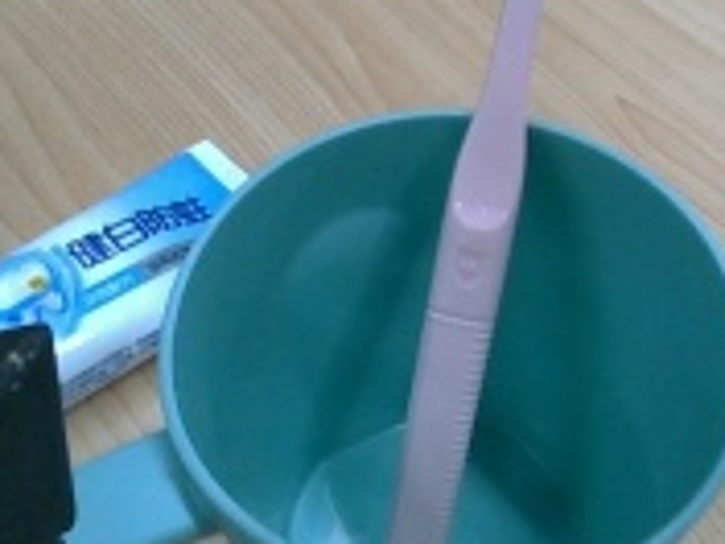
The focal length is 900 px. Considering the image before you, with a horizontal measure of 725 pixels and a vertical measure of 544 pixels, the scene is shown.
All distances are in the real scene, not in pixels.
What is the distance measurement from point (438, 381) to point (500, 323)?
0.040m

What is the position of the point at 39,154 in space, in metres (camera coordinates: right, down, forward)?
(-0.103, -0.037, 0.295)

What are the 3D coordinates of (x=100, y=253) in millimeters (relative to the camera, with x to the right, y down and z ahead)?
(-69, -5, 243)

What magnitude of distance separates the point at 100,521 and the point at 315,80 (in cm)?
21.4

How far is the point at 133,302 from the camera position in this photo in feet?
0.767

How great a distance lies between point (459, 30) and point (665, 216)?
0.648ft

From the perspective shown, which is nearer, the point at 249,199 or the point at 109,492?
the point at 109,492

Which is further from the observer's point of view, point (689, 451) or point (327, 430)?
point (327, 430)

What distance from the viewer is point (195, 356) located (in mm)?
144

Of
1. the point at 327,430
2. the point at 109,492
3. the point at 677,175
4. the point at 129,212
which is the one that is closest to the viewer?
the point at 109,492

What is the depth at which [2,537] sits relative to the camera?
2.89 inches

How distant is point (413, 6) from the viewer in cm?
33.6

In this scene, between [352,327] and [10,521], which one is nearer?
[10,521]

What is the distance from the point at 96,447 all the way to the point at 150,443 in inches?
4.29

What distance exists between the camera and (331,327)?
18.8 centimetres

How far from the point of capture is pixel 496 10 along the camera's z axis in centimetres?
33.4

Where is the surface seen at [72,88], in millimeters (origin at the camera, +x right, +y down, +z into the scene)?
(-98, -62, 314)

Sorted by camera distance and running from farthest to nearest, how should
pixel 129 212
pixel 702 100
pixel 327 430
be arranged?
pixel 702 100, pixel 129 212, pixel 327 430

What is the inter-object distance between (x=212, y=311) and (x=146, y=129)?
0.168 m

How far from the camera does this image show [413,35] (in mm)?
326

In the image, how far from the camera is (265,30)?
32.9 cm

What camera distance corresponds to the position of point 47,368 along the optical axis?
81 millimetres

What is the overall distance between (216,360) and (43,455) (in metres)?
0.074
